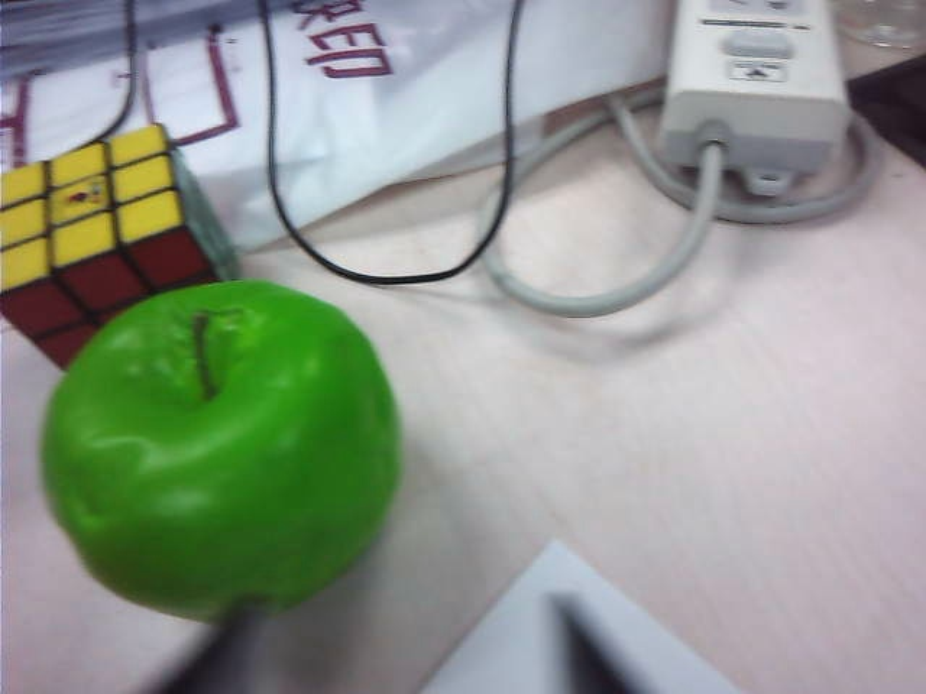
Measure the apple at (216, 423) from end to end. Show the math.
Actual span ≈ 7.4 cm
Edges: (192, 286), (248, 601)
Span in the image = √((248 − 192)² + (601 − 286)²) = 320 px
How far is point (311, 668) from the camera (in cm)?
16.8
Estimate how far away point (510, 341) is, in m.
0.223
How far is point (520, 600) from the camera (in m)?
0.171
